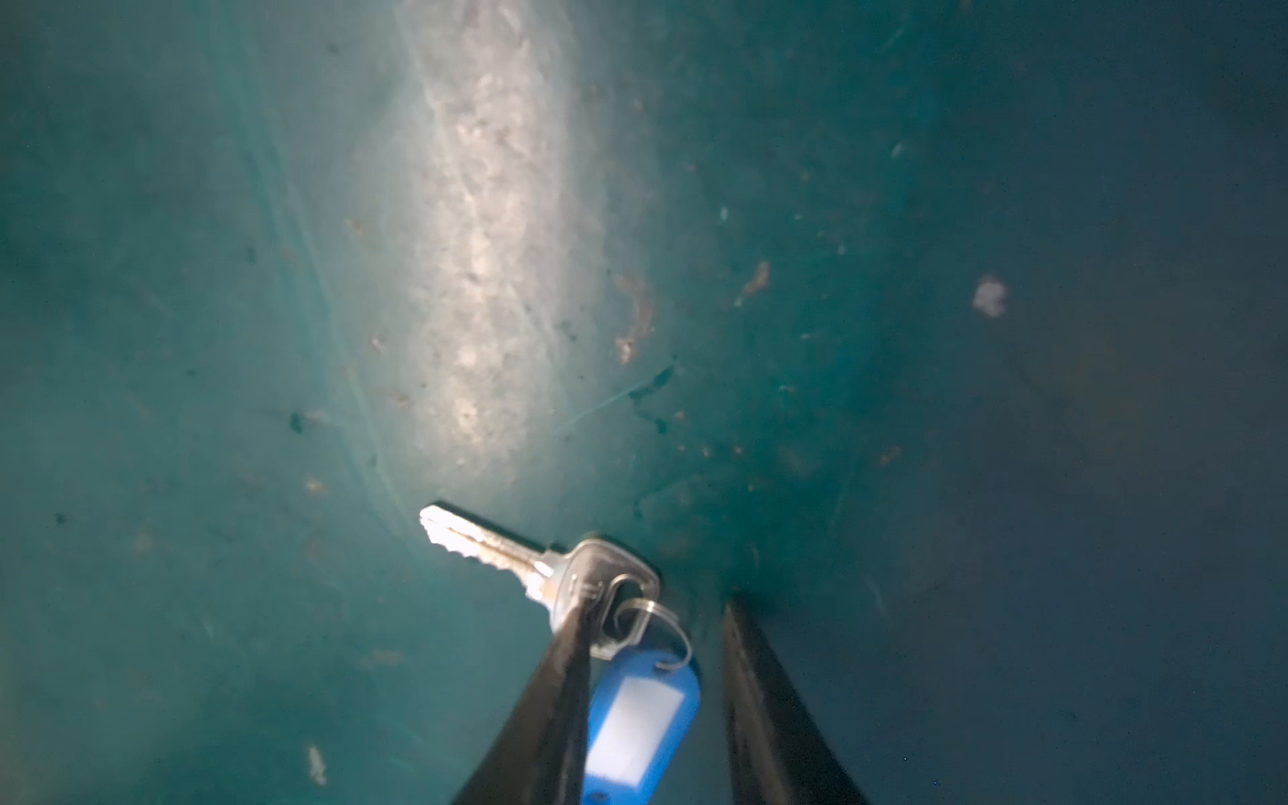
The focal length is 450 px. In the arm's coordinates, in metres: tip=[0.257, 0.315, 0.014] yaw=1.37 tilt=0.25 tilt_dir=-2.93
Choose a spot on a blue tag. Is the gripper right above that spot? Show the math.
Blue tag: pixel (638, 719)
Spot straight below the gripper: (643, 615)
Gap right in the image ≈ -0.001 m
Gap up in the image ≈ -0.020 m
Image right, in the arm's axes = (cos(yaw), sin(yaw)) = (cos(1.37), sin(1.37)) = (0.199, 0.980)
Image up, in the arm's axes = (-sin(yaw), cos(yaw)) = (-0.980, 0.199)
Move = gap right × image right + gap up × image up = -0.001 × (0.199, 0.980) + (-0.020) × (-0.980, 0.199) = (0.019, -0.005) m
Target = tip + move = (0.257, 0.315) + (0.019, -0.005) = (0.276, 0.310) m
Distance to move = √(0.019² + (-0.005)²) = 0.01965 m
Lined up (within 0.02 m)? 0.01965 < 0.02, so yes
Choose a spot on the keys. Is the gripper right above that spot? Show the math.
Keys: pixel (571, 575)
Spot straight below the gripper: (643, 615)
Gap right in the image ≈ -0.016 m
Gap up in the image ≈ 0.008 m
Image right, in the arm's axes = (cos(yaw), sin(yaw)) = (cos(1.37), sin(1.37)) = (0.199, 0.980)
Image up, in the arm's axes = (-sin(yaw), cos(yaw)) = (-0.980, 0.199)
Move = gap right × image right + gap up × image up = -0.016 × (0.199, 0.980) + 0.008 × (-0.980, 0.199) = (-0.011, -0.014) m
Target = tip + move = (0.257, 0.315) + (-0.011, -0.014) = (0.246, 0.301) m
Distance to move = √((-0.011)² + (-0.014)²) = 0.018 m
Lined up (within 0.02 m)? 0.018 < 0.02, so yes
